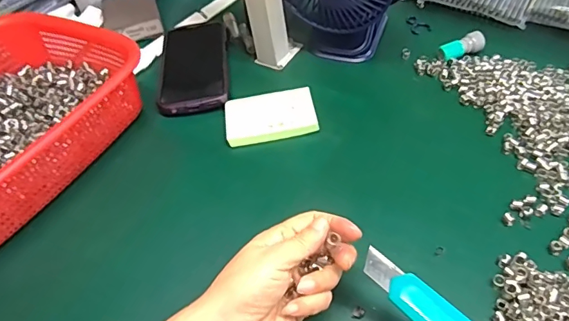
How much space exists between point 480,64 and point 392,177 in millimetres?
213

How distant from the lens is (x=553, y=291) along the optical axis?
0.323 meters

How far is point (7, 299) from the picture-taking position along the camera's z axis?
406mm

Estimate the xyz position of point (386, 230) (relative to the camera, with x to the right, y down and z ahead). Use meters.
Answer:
(0.095, 0.064, 0.406)

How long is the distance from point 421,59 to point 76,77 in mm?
400

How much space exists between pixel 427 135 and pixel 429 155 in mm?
31

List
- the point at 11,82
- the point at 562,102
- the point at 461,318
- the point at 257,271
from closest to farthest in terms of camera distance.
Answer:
1. the point at 461,318
2. the point at 257,271
3. the point at 562,102
4. the point at 11,82

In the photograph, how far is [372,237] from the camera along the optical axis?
401mm

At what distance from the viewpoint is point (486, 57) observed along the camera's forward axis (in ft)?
1.804

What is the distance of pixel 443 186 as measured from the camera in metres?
0.430

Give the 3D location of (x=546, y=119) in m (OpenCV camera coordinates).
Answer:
(0.282, -0.045, 0.450)

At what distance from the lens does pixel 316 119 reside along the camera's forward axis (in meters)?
0.504

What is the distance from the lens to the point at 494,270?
1.169ft

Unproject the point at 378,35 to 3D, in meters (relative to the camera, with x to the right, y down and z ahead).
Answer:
(0.130, -0.169, 0.608)

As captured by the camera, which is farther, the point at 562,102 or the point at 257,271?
the point at 562,102

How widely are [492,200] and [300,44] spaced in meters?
0.338

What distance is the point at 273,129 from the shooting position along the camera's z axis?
0.499 meters

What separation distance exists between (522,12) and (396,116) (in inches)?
11.24

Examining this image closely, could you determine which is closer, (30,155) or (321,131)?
(30,155)

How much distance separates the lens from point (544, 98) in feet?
1.591

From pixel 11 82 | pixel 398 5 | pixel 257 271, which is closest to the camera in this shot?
pixel 257 271

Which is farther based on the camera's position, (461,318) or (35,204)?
(35,204)

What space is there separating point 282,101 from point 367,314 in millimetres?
262
